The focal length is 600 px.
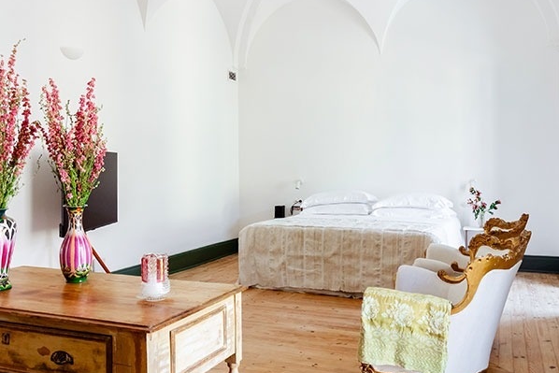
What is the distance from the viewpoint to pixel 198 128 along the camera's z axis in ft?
25.6

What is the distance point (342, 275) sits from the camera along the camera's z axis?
19.4ft

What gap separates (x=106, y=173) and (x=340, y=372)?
9.94ft

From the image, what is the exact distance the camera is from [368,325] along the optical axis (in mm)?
2921

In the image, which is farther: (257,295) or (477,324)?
(257,295)

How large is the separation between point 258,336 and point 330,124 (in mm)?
4585

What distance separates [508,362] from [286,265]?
258cm

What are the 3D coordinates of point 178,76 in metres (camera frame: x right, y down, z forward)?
(-1.23, -1.32, 7.26)

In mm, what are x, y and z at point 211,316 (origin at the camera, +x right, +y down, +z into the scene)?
(-244, 465, 2112)

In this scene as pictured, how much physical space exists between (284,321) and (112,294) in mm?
3023

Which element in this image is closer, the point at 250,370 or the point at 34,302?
the point at 34,302

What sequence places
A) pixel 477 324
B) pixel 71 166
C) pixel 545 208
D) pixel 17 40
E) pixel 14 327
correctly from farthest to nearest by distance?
1. pixel 545 208
2. pixel 17 40
3. pixel 477 324
4. pixel 71 166
5. pixel 14 327

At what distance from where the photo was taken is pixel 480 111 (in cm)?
776

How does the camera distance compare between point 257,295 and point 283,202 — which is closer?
point 257,295

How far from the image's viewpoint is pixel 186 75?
294 inches

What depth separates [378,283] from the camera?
226 inches

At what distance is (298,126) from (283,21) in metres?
1.49

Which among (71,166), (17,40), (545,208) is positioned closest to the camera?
(71,166)

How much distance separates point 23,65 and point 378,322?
11.4 ft

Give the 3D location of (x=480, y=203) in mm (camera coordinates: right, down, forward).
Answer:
(2405, 222, 7615)

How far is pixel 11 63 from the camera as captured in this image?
2.08 m

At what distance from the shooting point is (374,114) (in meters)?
8.29

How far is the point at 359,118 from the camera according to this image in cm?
836
